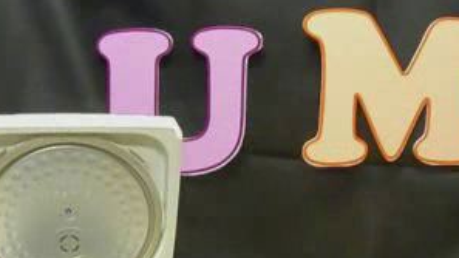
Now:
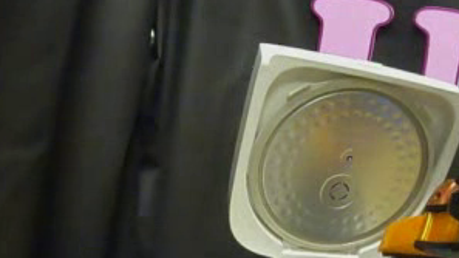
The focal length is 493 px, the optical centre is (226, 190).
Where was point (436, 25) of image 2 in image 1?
[214, 45]
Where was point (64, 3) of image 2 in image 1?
out of view
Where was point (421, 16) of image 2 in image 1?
[198, 39]
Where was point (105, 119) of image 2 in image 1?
out of view
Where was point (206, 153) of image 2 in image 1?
hidden
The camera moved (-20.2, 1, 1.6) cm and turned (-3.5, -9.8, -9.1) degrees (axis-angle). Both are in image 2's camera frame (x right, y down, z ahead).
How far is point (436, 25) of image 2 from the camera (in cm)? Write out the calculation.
Same point in image 1: (214, 45)
Lens distortion: too large to triangulate
Depth ~ 76.1 cm
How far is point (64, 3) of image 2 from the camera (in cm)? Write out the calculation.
Same point in image 1: out of view, so can't triangulate
Depth ~ 55.6 cm
